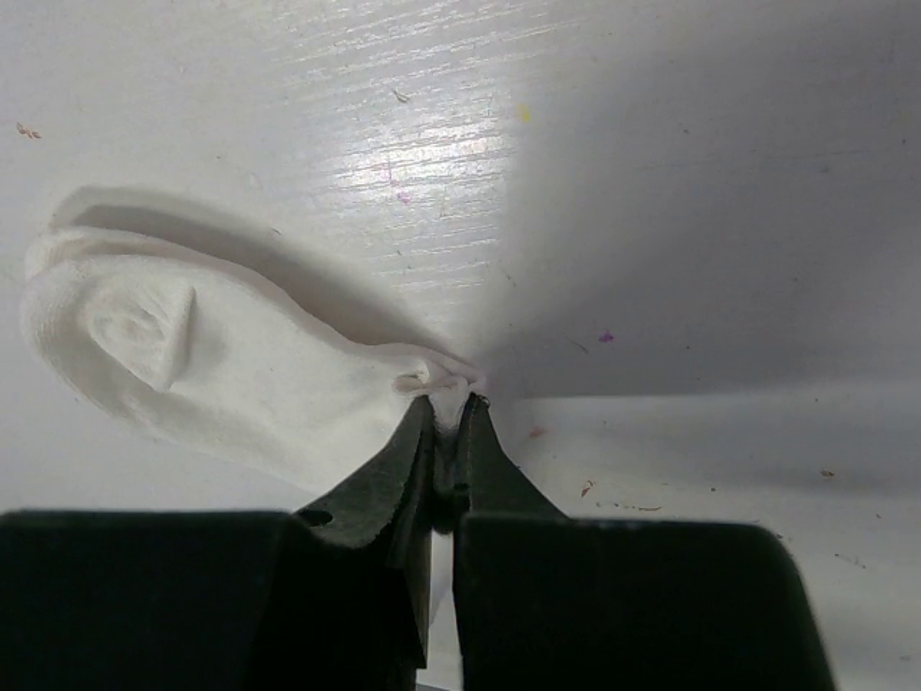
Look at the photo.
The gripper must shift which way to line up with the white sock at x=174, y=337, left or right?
left
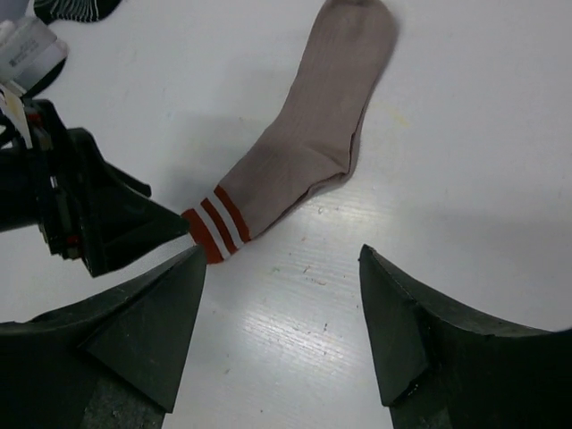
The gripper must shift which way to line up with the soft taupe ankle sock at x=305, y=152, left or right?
right
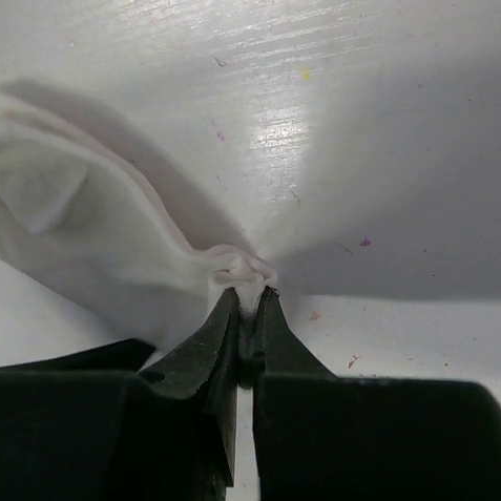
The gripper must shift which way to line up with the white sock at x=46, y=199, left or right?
left
